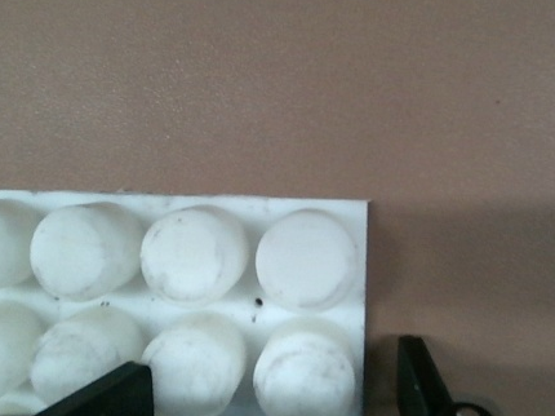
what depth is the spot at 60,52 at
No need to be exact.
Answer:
16 cm.
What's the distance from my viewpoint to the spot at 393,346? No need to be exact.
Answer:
15 cm.
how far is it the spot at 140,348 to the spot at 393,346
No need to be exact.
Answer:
8 cm.
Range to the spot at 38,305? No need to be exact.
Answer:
16 cm.
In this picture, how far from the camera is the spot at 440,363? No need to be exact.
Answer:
15 cm.
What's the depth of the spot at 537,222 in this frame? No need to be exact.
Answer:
14 cm.
